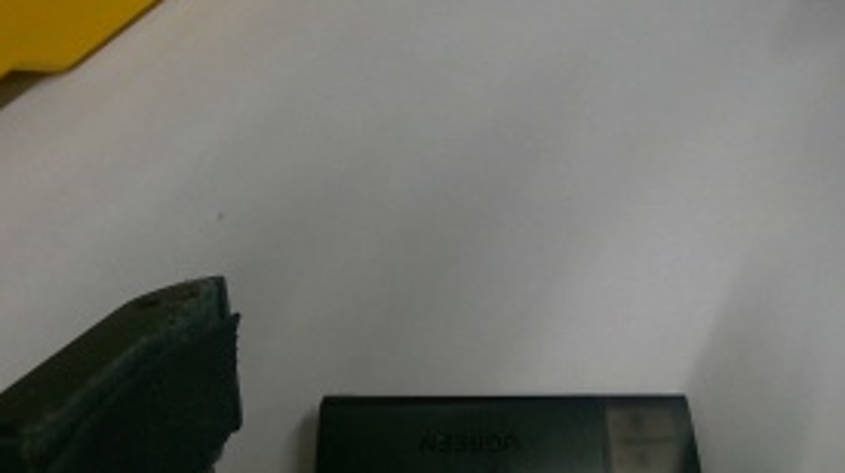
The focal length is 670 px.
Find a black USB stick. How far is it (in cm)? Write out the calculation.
Pixel: (413, 449)
Opposite edges: (318, 456), (695, 456)
Size in pixels = 695 - 318 = 377 px
Real size ≈ 6.2 cm
Distance = focal length × real size / size in pixels = 670 × 6.2 / 377 = 11.0 cm
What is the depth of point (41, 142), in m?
0.14
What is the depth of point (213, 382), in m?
0.08
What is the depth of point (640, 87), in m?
0.16
